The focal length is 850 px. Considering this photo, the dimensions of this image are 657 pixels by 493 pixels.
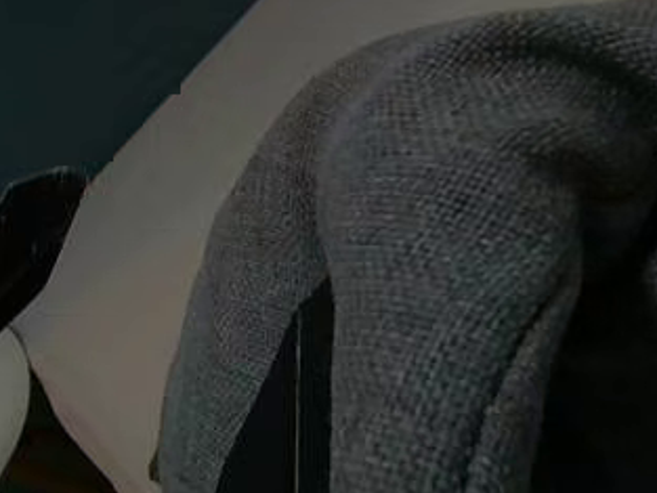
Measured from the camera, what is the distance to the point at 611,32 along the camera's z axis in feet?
0.281

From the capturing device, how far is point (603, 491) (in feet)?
0.234

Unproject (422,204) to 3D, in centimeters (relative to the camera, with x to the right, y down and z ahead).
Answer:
(0.8, -0.4, 7.3)

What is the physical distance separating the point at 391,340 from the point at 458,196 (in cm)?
1.4

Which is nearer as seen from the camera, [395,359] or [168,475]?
[395,359]

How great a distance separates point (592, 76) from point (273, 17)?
987 millimetres

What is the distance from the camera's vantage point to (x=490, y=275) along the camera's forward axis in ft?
0.225

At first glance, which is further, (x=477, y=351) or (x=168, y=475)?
(x=168, y=475)

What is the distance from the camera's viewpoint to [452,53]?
0.085m

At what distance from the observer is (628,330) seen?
9.3cm

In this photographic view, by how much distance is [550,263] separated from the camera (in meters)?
0.071

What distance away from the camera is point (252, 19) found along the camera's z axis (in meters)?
1.104

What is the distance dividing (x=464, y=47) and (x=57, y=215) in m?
0.173

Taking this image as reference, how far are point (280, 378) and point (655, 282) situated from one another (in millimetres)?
41

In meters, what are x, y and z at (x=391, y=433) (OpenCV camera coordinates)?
(0.005, 0.014, 0.066)

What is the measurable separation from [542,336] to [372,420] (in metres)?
0.015

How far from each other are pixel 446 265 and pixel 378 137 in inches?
0.69

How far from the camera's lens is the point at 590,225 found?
0.083 m

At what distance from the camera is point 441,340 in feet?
0.219

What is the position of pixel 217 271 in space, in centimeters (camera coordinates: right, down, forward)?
(-1.8, 0.4, 13.8)

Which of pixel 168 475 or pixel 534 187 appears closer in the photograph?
pixel 534 187
